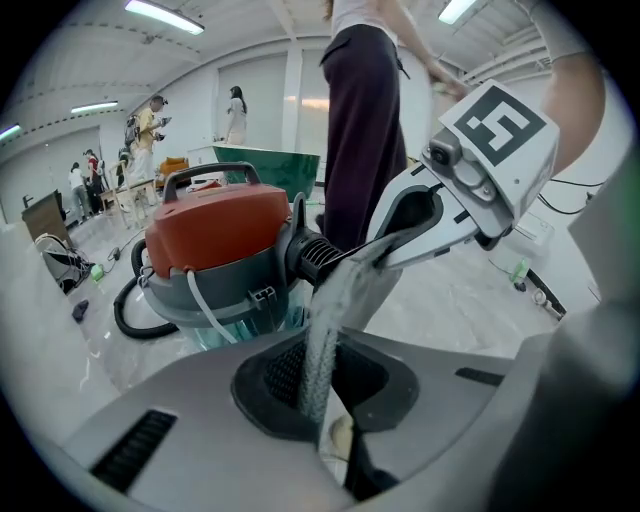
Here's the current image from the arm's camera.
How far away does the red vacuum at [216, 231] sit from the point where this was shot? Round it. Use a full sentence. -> From where the picture was taken, the red vacuum at [216, 231] is about 0.13 m away.
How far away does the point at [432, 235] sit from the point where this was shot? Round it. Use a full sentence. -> From where the picture was taken, the point at [432, 235] is about 0.10 m away.
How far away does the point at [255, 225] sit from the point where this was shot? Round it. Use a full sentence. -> From where the picture was taken, the point at [255, 225] is about 0.16 m away.
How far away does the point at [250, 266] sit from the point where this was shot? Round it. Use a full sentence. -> From where the picture was taken, the point at [250, 266] is about 0.16 m away.
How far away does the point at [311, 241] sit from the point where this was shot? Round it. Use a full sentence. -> From where the picture was taken, the point at [311, 241] is about 0.16 m away.
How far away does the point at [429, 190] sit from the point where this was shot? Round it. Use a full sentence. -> From where the picture was taken, the point at [429, 190] is about 0.11 m away.
